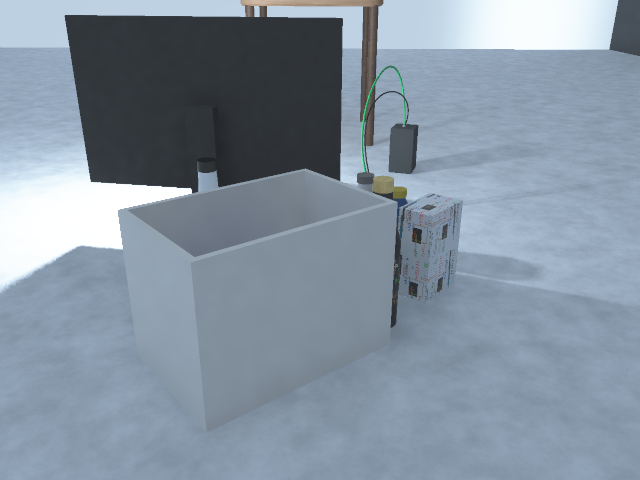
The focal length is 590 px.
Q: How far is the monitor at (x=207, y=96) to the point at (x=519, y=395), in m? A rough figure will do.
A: 0.73 m.
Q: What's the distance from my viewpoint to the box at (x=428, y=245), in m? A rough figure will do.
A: 0.93 m.
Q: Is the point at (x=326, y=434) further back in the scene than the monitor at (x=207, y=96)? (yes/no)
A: No.
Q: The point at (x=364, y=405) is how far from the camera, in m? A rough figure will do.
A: 0.73 m.
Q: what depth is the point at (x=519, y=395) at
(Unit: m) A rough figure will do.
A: 0.75 m.
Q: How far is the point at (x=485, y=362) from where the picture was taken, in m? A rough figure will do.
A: 0.82 m.
